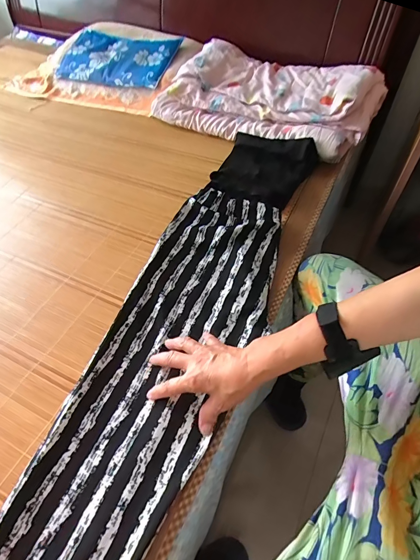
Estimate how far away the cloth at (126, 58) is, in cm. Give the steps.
Endpoints: (63, 54), (170, 64)
Real span ≈ 33.2 cm
Span in pixels = √((170 − 63)² + (64 − 54)²) = 107 px
Focal length ≈ 340 px
Depth = focal length × real span ÷ span in pixels = 340 × 33.2 ÷ 107 = 105.5 cm
